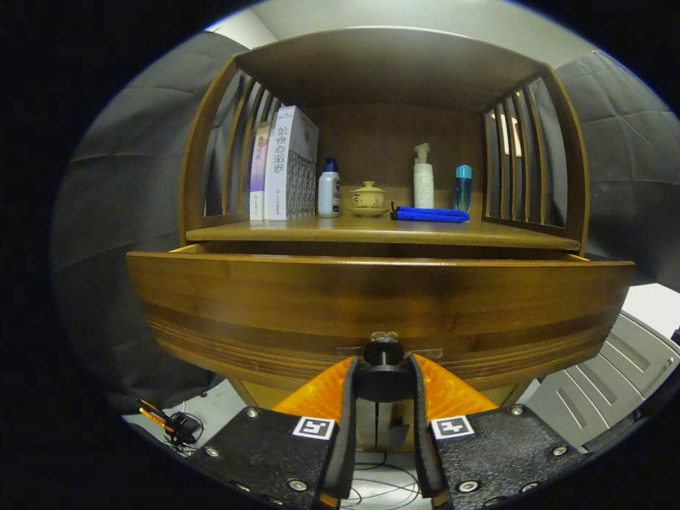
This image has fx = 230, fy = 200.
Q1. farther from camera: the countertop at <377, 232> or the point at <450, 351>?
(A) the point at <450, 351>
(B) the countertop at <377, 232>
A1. (B) the countertop at <377, 232>

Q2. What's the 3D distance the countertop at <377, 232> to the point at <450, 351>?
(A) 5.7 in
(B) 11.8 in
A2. (A) 5.7 in

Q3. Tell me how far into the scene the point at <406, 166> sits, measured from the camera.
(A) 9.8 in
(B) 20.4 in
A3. (B) 20.4 in

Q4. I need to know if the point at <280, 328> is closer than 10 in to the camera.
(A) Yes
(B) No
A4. (A) Yes

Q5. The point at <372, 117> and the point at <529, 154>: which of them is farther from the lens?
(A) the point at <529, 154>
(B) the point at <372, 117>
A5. (B) the point at <372, 117>

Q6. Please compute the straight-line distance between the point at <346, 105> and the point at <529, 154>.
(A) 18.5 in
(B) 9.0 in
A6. (A) 18.5 in

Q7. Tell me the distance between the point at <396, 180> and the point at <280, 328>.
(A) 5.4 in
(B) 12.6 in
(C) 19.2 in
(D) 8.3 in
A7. (C) 19.2 in

